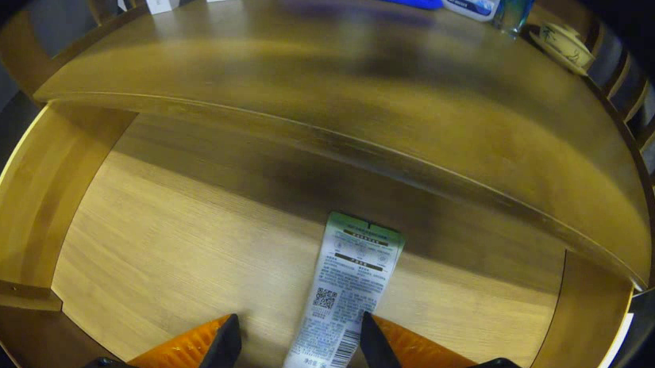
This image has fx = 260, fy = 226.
Along the viewing direction, how far away is the countertop at (348, 88)?
A) 16.4 centimetres
B) 8.8 centimetres

B)

Length of the straight line joining the spot at (254, 252) and the countertop at (348, 88)?
A) 13.7 centimetres
B) 7.0 centimetres
C) 3.5 centimetres
D) 26.9 centimetres

A)

Tell me how far into the scene the white squeeze tube at (340, 302) sits, measured from the camera.
A) 13.8 centimetres
B) 19.6 centimetres

A)

what is distance of the spot at (225, 66) to the camera
A) 4.8 centimetres
B) 9.4 centimetres

B)

If you measured straight from the white squeeze tube at (340, 302) to the spot at (430, 162) with a ruler, what would you get?
A) 5.6 centimetres
B) 11.1 centimetres

B)

Pick the nearer of the spot at (430, 162) and the spot at (259, 243).
A) the spot at (430, 162)
B) the spot at (259, 243)

A)

Is the separation between the spot at (294, 329) and the camera under 20 centimetres?
A) No
B) Yes

B)

If you stretched a string from the spot at (259, 243) straight to the spot at (347, 208), how long would it be?
A) 3.3 centimetres
B) 6.9 centimetres

B)

